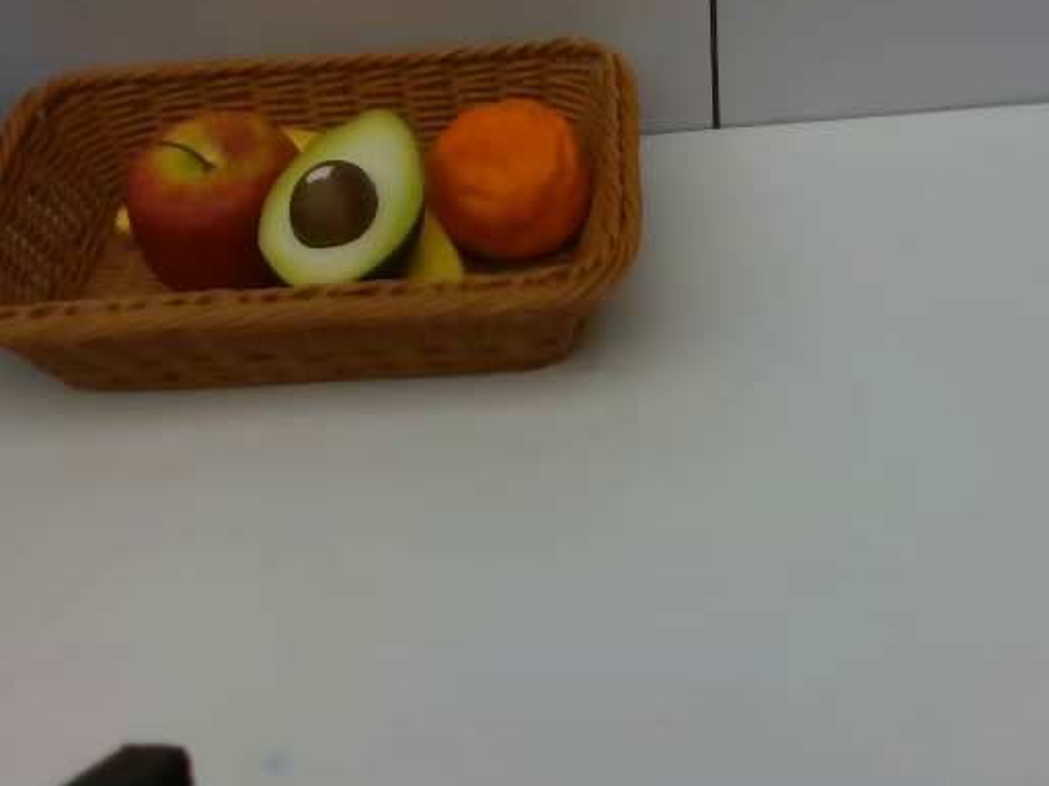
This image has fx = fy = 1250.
Sweeping your gaze from the left side of the picture, which of the halved avocado located at x=347, y=208 or the orange located at x=506, y=173 would you notice later? The orange.
To blur out the part of the tan basket located at x=83, y=306 for privacy, which half of the image can stay sharp, left or right? Right.
From the camera's view, does putting your hand on the right side of the orange located at x=506, y=173 and pushing move the orange located at x=506, y=173 toward the halved avocado located at x=347, y=208? Yes.
Nudging the red apple located at x=200, y=181 so it sits further from the image's vertical centre line means moving it which way, right or left? Left.
